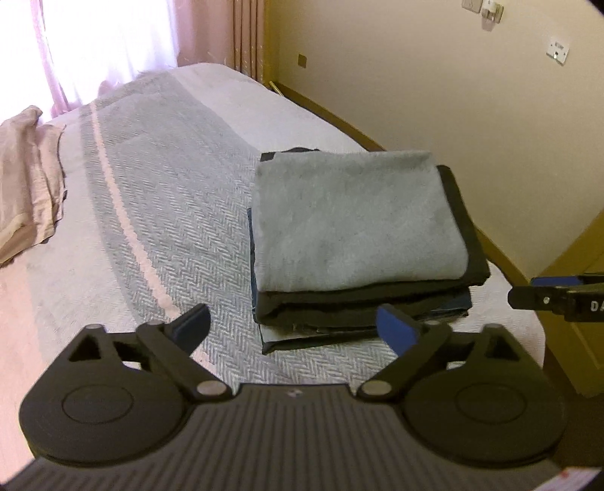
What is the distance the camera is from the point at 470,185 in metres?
1.136

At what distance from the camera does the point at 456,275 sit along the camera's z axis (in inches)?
10.38

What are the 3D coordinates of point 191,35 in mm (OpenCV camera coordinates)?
(-547, -1034, 1008)

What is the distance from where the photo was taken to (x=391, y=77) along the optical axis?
1.104m

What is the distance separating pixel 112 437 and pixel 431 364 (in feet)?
0.281

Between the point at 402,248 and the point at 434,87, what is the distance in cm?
112.4

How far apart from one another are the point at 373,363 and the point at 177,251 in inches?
13.23

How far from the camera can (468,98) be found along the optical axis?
2.962ft

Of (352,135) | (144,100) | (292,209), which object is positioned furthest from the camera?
(352,135)

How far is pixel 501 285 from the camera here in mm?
443

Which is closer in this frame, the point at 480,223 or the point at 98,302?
the point at 98,302

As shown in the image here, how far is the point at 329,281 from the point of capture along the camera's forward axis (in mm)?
228

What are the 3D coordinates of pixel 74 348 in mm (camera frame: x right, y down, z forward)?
(-75, 34, 65)

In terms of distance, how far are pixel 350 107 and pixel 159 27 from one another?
3.562 feet

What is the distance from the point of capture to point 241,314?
0.373m

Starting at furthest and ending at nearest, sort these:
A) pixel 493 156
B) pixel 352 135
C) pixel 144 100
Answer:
1. pixel 352 135
2. pixel 493 156
3. pixel 144 100

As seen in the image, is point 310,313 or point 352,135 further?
point 352,135

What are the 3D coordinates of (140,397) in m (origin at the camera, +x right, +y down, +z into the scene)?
(-0.038, 0.036, 0.051)

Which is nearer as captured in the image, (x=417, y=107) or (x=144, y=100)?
(x=144, y=100)

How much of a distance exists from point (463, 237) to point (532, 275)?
1.243m

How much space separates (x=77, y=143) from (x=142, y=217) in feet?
1.169

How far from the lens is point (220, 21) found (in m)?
1.028

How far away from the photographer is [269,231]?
0.774 feet
